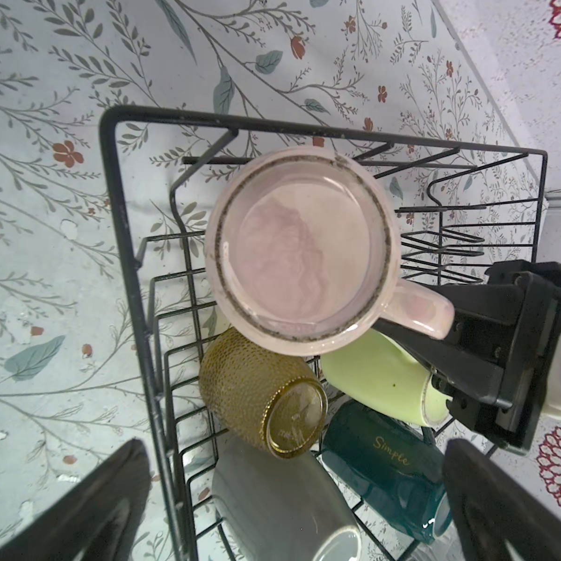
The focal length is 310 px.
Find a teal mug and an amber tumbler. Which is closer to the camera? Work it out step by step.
Teal mug: pixel (384, 460), depth ≈ 27.9 cm
Amber tumbler: pixel (260, 388), depth ≈ 19.2 cm
Depths: 19.2 < 27.9
Closer: amber tumbler
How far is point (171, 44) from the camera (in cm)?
21.7
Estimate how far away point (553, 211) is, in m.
0.770
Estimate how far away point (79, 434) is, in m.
0.216
